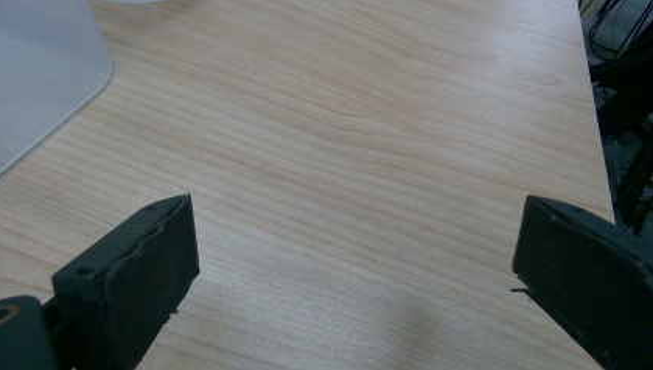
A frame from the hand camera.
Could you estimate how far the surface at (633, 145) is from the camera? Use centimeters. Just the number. 116.2
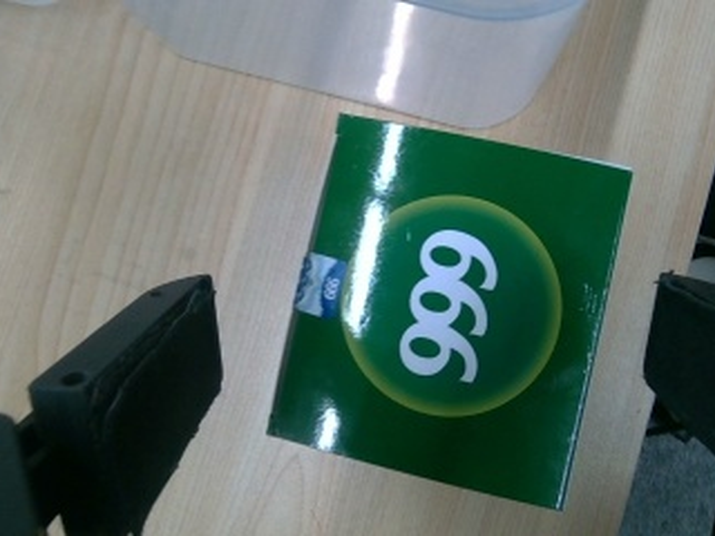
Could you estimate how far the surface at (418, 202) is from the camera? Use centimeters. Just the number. 12.0
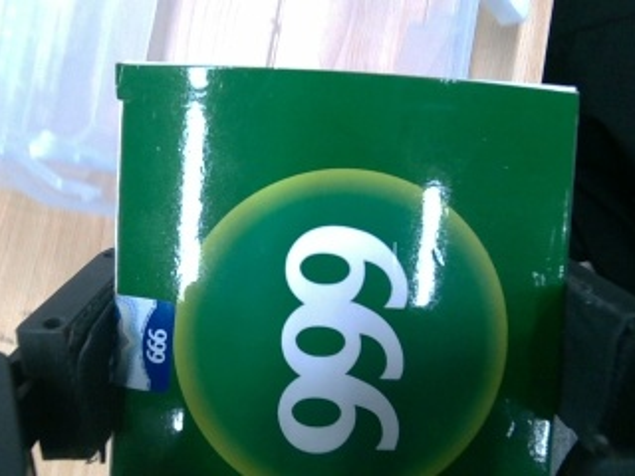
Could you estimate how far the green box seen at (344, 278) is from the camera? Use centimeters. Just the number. 7.3
